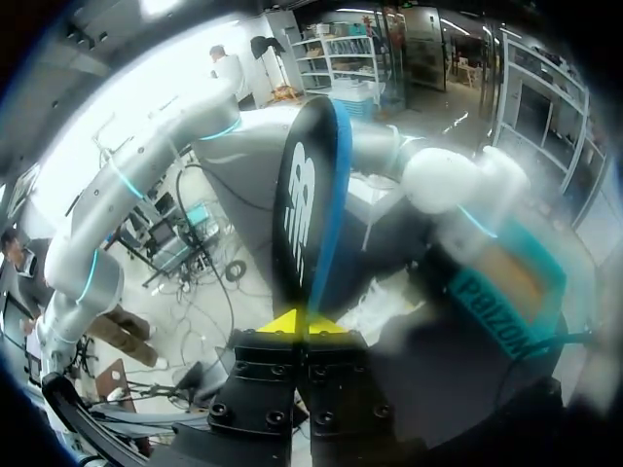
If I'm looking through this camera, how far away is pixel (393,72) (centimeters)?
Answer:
It's 245.2 centimeters away.
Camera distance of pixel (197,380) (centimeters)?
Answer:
The depth is 84.7 centimeters.
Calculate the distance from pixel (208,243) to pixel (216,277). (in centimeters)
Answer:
Around 40.6 centimeters.
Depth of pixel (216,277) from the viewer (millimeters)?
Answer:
Approximately 1663 millimeters.
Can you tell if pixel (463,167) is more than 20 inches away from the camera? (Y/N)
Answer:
N.
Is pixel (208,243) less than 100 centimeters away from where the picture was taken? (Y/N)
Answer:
N.
